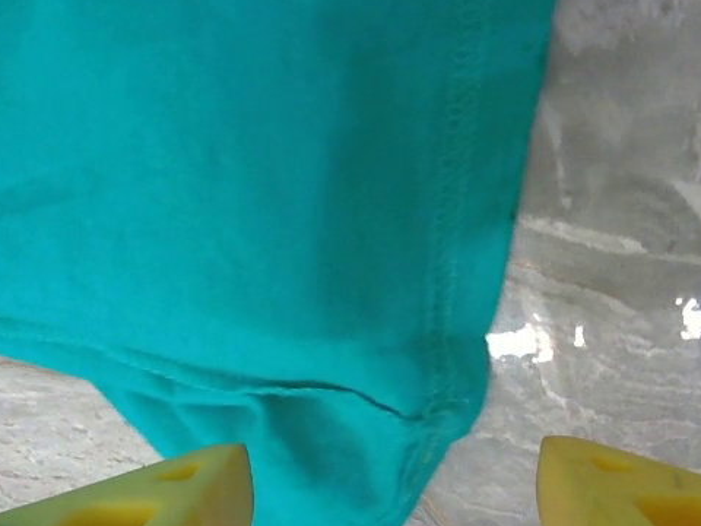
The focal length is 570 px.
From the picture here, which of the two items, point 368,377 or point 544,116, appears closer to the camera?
point 544,116

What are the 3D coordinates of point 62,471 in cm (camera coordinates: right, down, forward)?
(-9.4, 6.8, 19.3)

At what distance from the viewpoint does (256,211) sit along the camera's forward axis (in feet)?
0.422

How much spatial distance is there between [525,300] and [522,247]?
12 mm

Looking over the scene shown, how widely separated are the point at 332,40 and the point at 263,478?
0.111 meters

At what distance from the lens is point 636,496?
6.9cm

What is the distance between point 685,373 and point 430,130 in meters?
0.073

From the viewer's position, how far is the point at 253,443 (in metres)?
0.151

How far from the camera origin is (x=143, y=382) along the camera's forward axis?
15.8 centimetres

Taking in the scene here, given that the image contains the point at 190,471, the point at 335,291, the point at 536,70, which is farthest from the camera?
the point at 335,291

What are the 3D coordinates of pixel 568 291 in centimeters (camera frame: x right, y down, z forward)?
(4.6, 0.6, 11.7)

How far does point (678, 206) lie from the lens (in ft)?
0.341

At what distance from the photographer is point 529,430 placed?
0.131 meters

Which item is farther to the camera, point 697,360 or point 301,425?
point 301,425

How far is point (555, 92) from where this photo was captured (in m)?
0.104

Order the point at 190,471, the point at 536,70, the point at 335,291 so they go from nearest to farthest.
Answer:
the point at 190,471 → the point at 536,70 → the point at 335,291

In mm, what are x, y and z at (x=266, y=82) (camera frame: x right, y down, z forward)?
(-17, -37, 118)

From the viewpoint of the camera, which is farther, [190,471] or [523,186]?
[523,186]

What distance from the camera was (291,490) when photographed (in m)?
0.153

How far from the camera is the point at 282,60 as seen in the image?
115 mm

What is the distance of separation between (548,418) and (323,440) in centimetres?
5.6

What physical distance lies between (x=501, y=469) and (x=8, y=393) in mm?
154

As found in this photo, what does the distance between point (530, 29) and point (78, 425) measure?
17.0 centimetres
